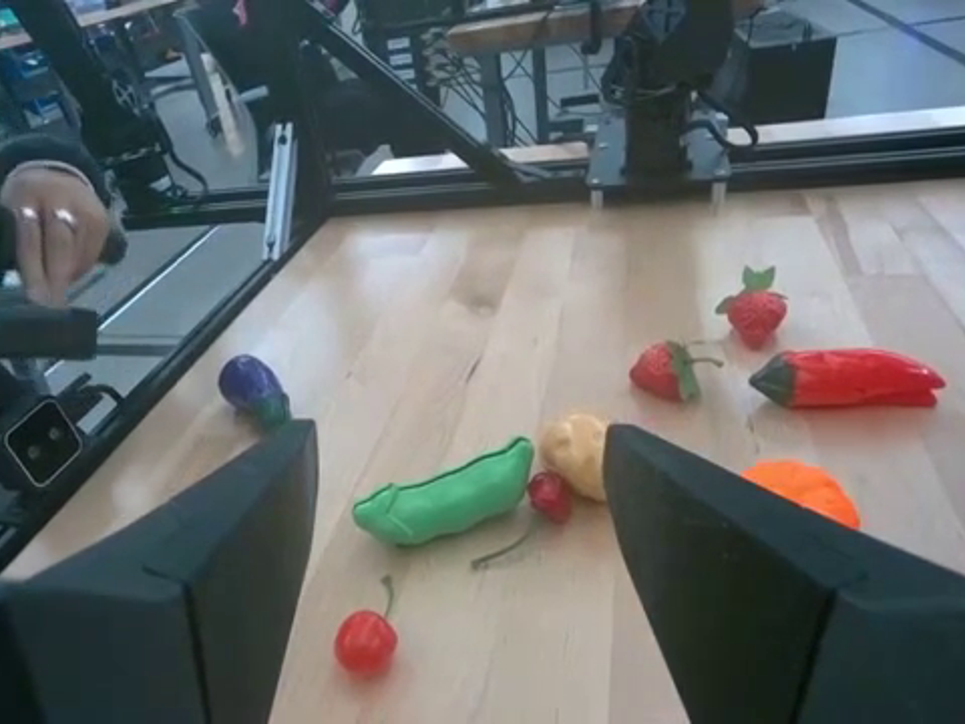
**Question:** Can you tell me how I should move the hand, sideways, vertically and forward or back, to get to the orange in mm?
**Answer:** right 154 mm, down 86 mm, forward 136 mm

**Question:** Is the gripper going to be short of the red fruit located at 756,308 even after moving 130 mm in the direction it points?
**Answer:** yes

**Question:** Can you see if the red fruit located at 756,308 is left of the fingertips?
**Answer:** no

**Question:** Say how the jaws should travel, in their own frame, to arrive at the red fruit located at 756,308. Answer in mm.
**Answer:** right 211 mm, down 57 mm, forward 290 mm

